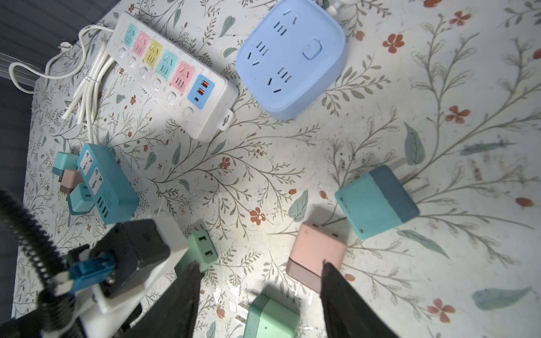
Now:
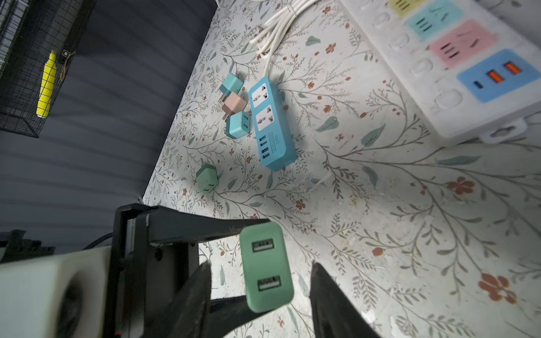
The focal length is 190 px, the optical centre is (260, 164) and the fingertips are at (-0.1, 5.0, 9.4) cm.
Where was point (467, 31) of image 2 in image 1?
[183, 68]
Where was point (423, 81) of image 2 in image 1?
[174, 107]
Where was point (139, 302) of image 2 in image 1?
out of view
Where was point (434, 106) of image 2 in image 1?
[183, 121]
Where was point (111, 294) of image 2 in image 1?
out of view
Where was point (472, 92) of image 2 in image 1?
[195, 105]
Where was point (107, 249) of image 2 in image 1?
out of view
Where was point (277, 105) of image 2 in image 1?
[106, 163]
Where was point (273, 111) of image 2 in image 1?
[100, 170]
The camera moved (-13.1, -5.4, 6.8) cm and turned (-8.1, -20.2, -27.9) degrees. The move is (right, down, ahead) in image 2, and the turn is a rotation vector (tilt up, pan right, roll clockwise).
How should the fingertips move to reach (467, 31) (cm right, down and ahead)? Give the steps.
Match in image 1: (183, 68)
Lens distortion: small
Corrected for the turn = (183, 68) rotated by (8.1, 20.2, 27.9) degrees = (310, 25)
Shift in x = 310 - 467 = -157 px
Pixels from centre = 310 - 260 = 50 px
Depth = (focal length * move right - pixels from centre * move ahead) / shift = (190 * (-13.1) - 50 * 6.8) / (-157) = (-2489 - 340) / (-157) = -2829 / (-157) = 18.0 cm
Right of the camera ≈ 19.7 cm
Down from the camera ≈ -11.8 cm
From the fingertips = (right, down, depth) - fingertips = (19.7, -11.8, 18.0) - (-0.1, 5.0, 9.4) = (19.8, -16.8, 8.6) cm
Would the fingertips close on that exact spot? no
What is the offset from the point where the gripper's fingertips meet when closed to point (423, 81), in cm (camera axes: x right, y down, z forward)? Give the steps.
Match in image 1: (174, 107)
Lens distortion: small
Corrected for the turn = (174, 107) rotated by (8.1, 20.2, 27.9) degrees = (283, 63)
Shift in x = 283 - 423 = -140 px
Pixels from centre = 283 - 260 = 23 px
Depth = (focal length * move right - pixels from centre * move ahead) / shift = (190 * (-13.1) - 23 * 6.8) / (-140) = (-2489 - 156.4) / (-140) = -2645.4 / (-140) = 18.9 cm
Right of the camera ≈ 16.3 cm
Down from the camera ≈ -7.7 cm
From the fingertips = (right, down, depth) - fingertips = (16.3, -7.7, 18.9) - (-0.1, 5.0, 9.4) = (16.4, -12.7, 9.5) cm
Would the fingertips close on that exact spot? no
